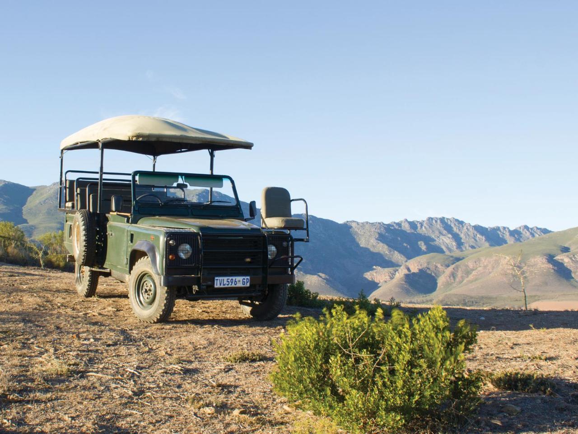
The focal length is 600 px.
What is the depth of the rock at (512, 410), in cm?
495.7
